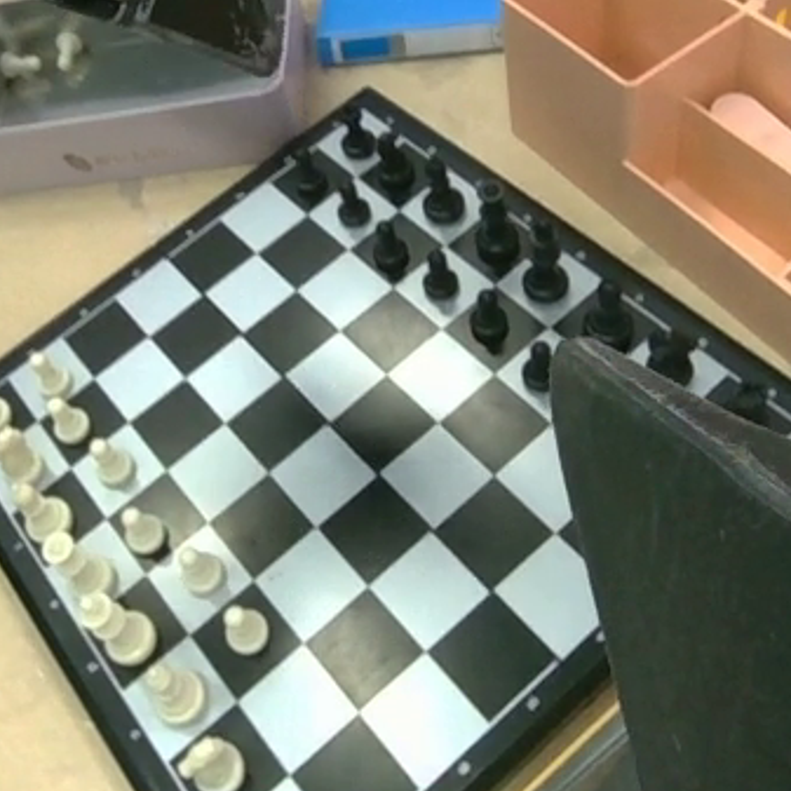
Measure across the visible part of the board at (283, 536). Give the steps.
Actual span ≈ 27.8 cm
Edges: (93, 714), (595, 246)
Apparent span = sqrt((595 - 93)^2 + (714 - 246)^2) = 686 px
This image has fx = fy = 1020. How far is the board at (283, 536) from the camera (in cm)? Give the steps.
Depth = focal length * actual span / apparent span = 1020 * 27.8 / 686 = 41.3 cm
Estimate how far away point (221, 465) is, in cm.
42.3
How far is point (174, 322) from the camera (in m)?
0.474
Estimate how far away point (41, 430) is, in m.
0.456
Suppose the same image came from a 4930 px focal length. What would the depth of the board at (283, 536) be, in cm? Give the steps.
Depth = focal length * actual span / apparent span = 4930 * 27.8 / 686 = 199.8 cm
